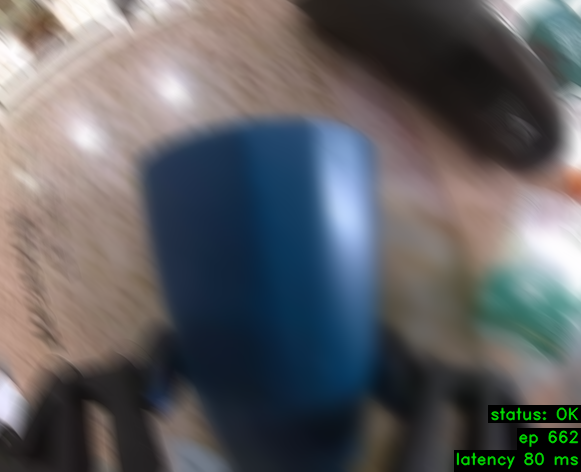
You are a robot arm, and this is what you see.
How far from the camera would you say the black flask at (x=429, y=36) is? around 0.09 metres
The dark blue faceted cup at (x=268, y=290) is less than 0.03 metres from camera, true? no
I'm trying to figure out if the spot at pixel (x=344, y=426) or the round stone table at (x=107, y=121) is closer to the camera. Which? the spot at pixel (x=344, y=426)
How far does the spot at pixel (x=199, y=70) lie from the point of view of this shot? around 0.13 metres
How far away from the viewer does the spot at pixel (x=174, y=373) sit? around 0.08 metres
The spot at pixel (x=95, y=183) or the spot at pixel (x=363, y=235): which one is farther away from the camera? the spot at pixel (x=95, y=183)
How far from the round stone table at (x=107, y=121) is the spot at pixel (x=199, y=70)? around 0.06 metres
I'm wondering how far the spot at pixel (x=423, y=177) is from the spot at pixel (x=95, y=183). around 0.18 metres
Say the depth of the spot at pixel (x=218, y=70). around 0.13 metres
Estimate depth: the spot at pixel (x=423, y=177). around 0.14 metres
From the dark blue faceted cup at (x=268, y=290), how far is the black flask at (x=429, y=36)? around 0.12 metres
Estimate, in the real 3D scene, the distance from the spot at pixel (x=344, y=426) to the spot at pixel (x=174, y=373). around 0.06 metres
